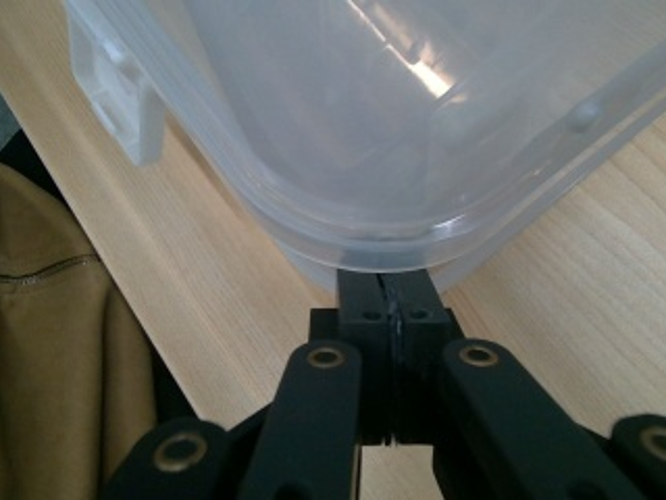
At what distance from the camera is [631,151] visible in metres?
0.21

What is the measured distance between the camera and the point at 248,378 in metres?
0.22

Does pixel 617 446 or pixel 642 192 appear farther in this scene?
pixel 642 192

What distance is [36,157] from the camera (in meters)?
0.38

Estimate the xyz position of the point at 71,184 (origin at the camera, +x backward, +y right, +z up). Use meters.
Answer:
(-0.266, -0.154, 0.039)

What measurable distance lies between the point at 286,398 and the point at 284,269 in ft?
0.55

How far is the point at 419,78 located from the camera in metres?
0.24

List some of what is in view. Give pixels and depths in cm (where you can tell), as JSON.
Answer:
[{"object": "latch", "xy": [121, 98], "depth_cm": 19.2}, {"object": "box", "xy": [419, 115]}]

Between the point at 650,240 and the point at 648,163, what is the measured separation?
3.8 cm

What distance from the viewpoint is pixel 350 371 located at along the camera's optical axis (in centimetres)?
6.8

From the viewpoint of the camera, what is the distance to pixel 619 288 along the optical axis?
0.657 ft

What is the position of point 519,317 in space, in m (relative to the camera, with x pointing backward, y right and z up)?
(-0.205, 0.085, -0.031)

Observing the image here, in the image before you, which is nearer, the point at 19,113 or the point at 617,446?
the point at 617,446

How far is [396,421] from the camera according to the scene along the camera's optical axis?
0.08 meters

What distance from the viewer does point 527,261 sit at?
20.9 cm

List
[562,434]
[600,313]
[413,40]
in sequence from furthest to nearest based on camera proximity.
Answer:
[413,40] > [600,313] > [562,434]

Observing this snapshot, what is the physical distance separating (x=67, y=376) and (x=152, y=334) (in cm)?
7.2

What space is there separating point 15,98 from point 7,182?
6.4 cm
